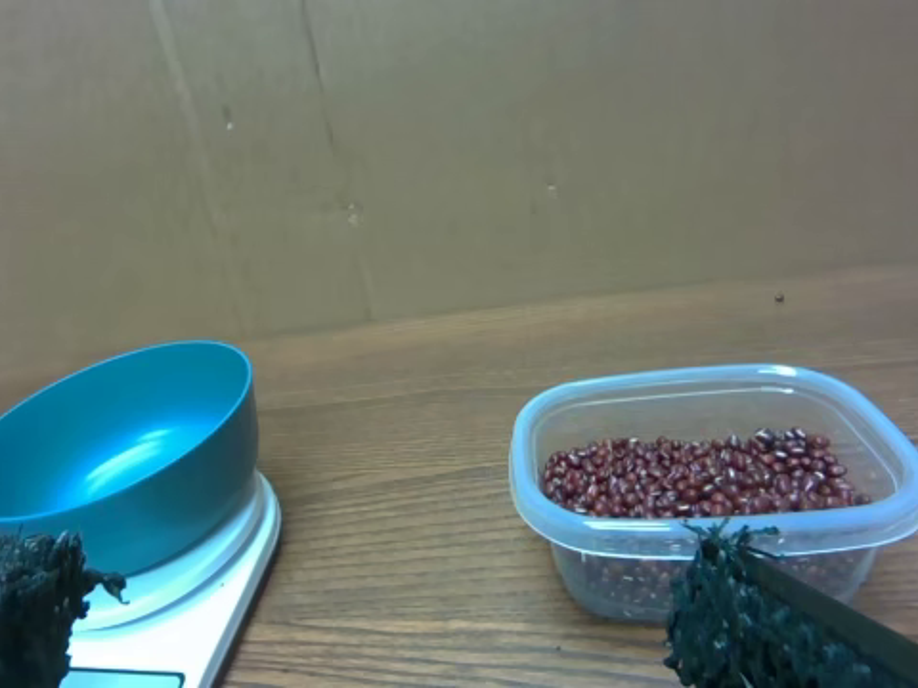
How far left or right should I steer the arm to line up with the white scale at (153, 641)?
left: 0.115 meters
Should the end effector go left or right so it's aligned with the blue bowl at (115, 461)?
left
Quick one: depth of the white scale?
approx. 0.301 meters
Along the gripper frame's vertical axis, how far is the white scale from where the gripper points?
down: 0.187 meters
